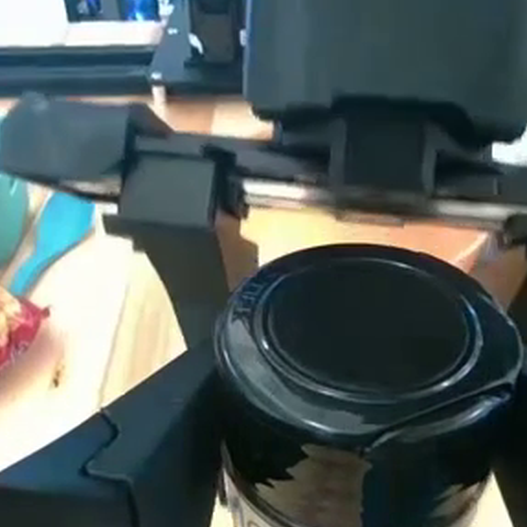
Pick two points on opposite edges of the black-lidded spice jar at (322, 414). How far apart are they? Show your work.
Physical span ≈ 3.7 cm
Edges: (224, 414), (500, 414)
Span in the image = 500 - 224 = 276 px
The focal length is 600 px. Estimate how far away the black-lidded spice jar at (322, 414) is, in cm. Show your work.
Distance from the camera = focal length × physical span / span in the image = 600 × 3.7 / 276 = 8.0 cm
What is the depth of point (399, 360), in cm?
8.2
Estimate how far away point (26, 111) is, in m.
0.138
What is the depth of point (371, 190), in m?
0.127
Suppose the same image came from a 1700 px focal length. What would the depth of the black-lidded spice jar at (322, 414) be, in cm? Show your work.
Distance from the camera = focal length × physical span / span in the image = 1700 × 3.7 / 276 = 22.8 cm
